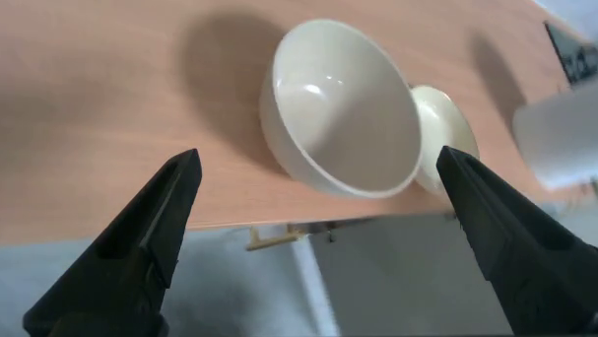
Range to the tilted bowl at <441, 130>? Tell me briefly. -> It's 40.8 cm away.
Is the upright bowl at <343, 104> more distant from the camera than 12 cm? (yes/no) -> Yes
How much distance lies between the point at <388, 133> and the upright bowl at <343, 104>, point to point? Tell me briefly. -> Approximately 4.9 cm.
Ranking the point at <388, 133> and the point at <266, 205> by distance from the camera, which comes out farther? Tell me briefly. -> The point at <388, 133> is further.
